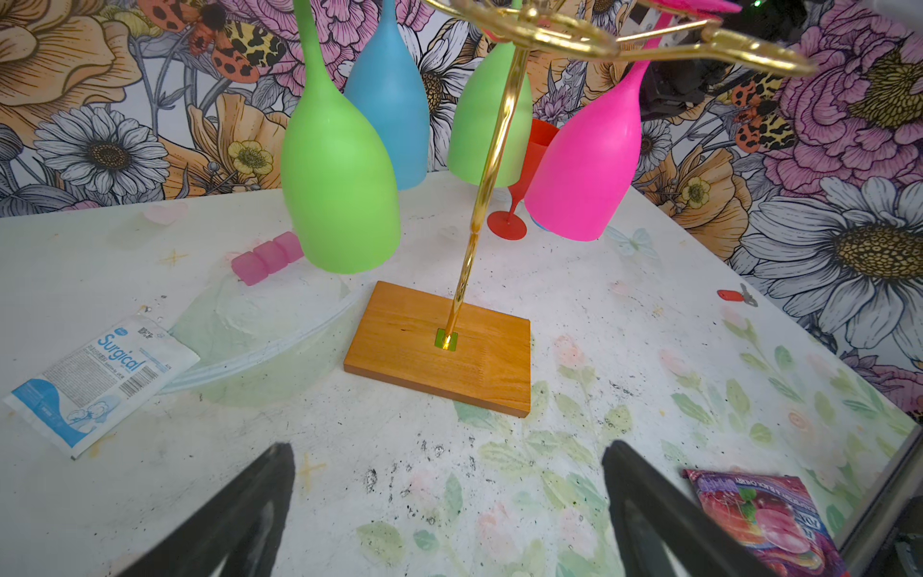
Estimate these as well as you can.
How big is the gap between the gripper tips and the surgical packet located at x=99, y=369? 0.421 m.
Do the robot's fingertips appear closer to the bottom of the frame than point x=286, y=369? Yes.
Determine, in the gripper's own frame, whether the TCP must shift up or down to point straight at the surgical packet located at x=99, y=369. Down.
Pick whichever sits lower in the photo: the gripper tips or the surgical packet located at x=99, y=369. The gripper tips.
